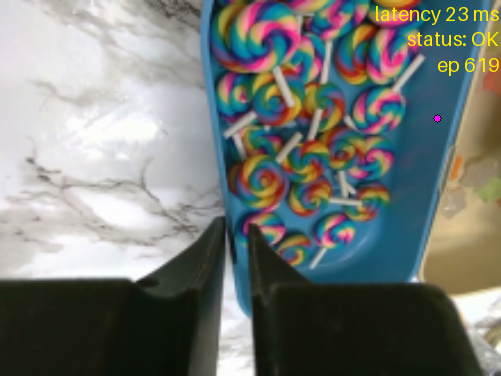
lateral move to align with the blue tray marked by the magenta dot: 9 cm to the right.
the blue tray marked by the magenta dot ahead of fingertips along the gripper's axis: 3 cm.
